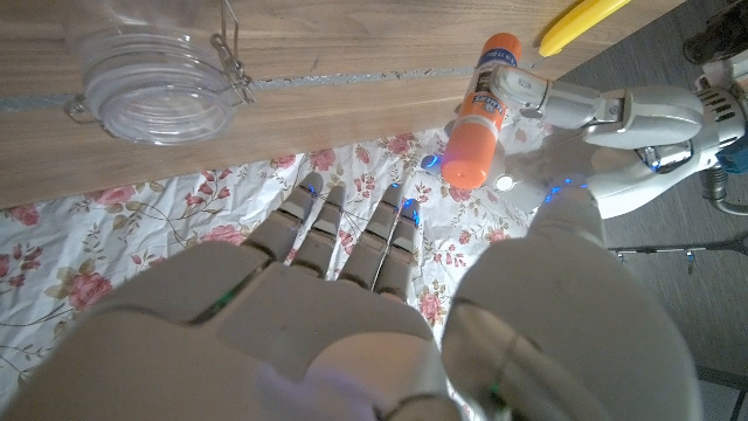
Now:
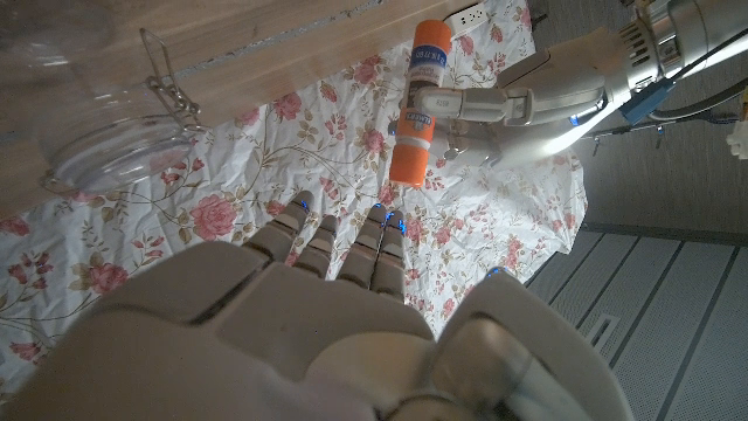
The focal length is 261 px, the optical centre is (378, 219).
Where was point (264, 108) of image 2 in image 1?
[301, 156]
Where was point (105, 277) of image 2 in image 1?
[88, 289]
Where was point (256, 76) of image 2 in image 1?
[303, 116]
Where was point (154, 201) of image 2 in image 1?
[170, 220]
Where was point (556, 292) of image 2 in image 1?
out of view
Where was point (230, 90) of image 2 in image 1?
[276, 124]
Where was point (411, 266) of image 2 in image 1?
hidden
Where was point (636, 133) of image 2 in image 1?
[663, 255]
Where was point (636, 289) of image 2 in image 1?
out of view
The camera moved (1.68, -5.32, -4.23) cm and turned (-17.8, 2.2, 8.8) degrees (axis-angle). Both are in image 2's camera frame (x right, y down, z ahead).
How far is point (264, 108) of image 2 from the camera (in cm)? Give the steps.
Same point in image 1: (301, 156)
Lens distortion: small, but non-square pixels can throw off triangulation
Estimated depth ≈ 56.0 cm
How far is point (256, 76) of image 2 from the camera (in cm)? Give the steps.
Same point in image 1: (303, 116)
Lens distortion: small, but non-square pixels can throw off triangulation
Estimated depth ≈ 39.5 cm
